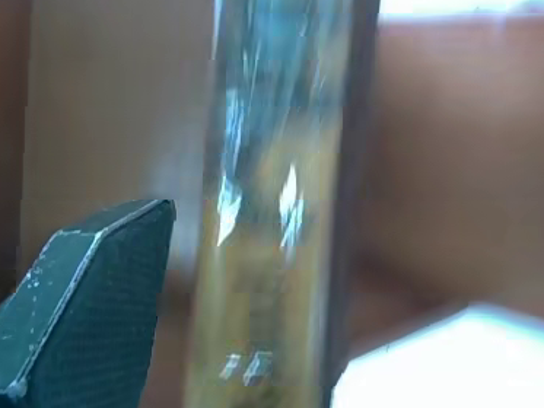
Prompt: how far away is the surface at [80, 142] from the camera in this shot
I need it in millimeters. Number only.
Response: 842

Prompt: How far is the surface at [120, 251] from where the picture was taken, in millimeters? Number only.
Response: 81

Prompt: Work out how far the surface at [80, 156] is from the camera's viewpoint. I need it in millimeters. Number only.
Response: 845

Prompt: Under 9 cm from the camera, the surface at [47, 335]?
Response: yes

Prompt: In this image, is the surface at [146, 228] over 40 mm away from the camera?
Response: yes

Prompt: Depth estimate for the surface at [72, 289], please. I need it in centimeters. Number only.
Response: 6.8

